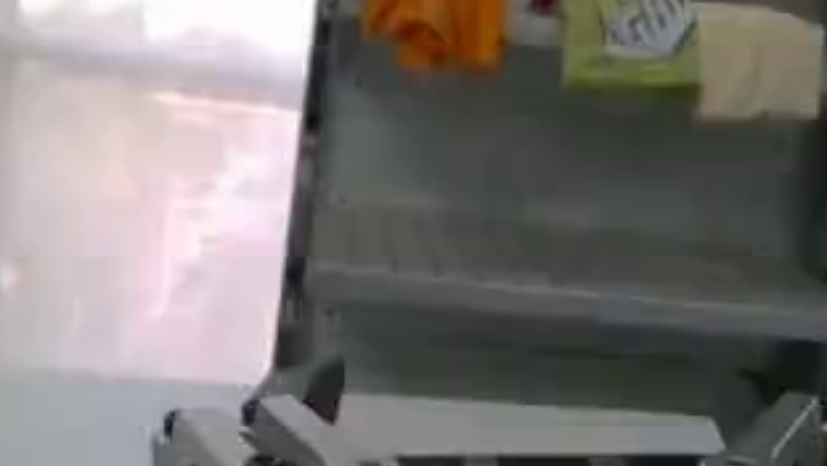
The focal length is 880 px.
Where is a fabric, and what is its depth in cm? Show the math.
Position in the image: (764, 48)
Edges: (760, 9), (760, 115)
Apparent size = 115 − 9 = 106 px
Physical size ≈ 14.7 cm
Distance from the camera = focal length × physical size ÷ apparent size = 880 × 14.7 ÷ 106 = 122.0 cm
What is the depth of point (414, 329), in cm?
153.2
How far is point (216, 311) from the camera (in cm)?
168.9
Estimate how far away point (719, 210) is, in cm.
162.6
